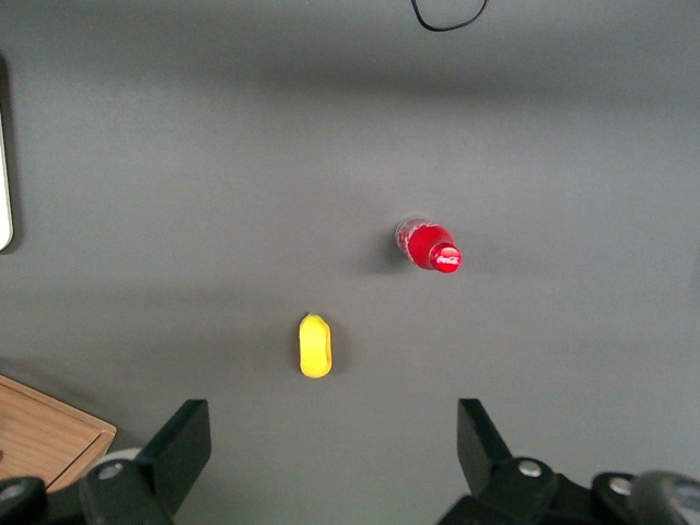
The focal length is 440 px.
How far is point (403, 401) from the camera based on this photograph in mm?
650

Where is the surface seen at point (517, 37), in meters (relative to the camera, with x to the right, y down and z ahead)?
(0.208, -0.287, 0.564)

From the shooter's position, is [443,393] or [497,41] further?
[443,393]

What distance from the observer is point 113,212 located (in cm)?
57.9

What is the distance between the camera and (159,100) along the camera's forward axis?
0.557 m

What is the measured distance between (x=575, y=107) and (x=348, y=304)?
40.6 centimetres

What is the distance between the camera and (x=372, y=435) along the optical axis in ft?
2.160

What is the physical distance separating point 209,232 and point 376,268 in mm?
234

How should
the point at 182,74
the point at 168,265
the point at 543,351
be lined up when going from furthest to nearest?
the point at 543,351 > the point at 168,265 > the point at 182,74

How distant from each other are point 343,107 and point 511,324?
1.266 ft

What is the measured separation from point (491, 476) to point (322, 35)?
0.562 meters

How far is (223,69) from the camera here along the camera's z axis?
552mm

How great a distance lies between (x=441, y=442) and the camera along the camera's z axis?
2.205 ft

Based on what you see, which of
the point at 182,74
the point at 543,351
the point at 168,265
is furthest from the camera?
the point at 543,351

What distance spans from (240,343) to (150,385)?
144 mm

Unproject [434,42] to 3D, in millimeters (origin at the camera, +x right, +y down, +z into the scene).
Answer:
(100, -279, 560)

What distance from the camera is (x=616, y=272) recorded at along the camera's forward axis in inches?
24.74

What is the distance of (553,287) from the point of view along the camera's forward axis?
62.5cm

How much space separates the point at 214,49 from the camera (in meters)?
0.547

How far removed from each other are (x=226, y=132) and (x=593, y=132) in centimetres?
49.0

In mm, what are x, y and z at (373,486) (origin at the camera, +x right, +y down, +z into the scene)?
(26, 352, 676)

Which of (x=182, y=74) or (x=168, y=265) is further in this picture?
(x=168, y=265)

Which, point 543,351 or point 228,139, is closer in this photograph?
point 228,139
